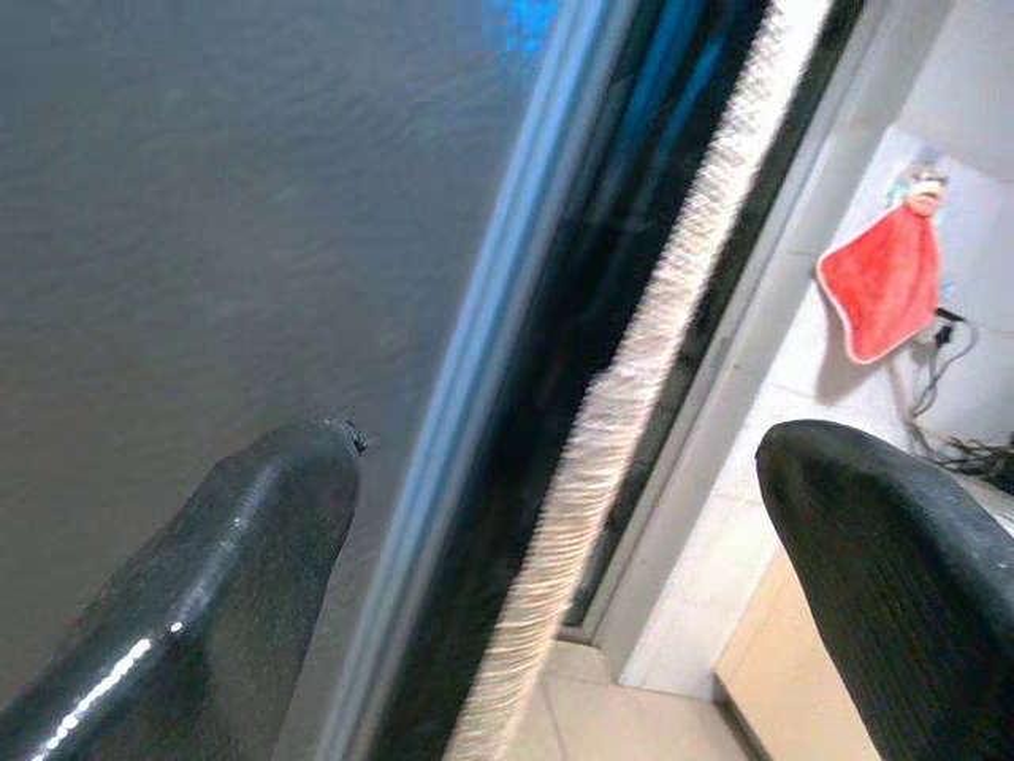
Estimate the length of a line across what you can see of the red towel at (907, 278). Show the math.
Physical size: about 19.0 cm
Endpoints: (862, 232), (937, 309)
Size in pixels = sqrt((937 - 862)^2 + (309 - 232)^2) = 107 px
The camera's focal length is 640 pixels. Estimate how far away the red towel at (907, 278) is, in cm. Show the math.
Distance = focal length * physical size / size in pixels = 640 * 19.0 / 107 = 113.6 cm
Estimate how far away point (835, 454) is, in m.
0.08
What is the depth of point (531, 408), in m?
0.12
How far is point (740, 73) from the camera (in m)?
0.10
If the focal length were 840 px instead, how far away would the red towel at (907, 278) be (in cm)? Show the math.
Distance = focal length * physical size / size in pixels = 840 * 19.0 / 107 = 149.2 cm
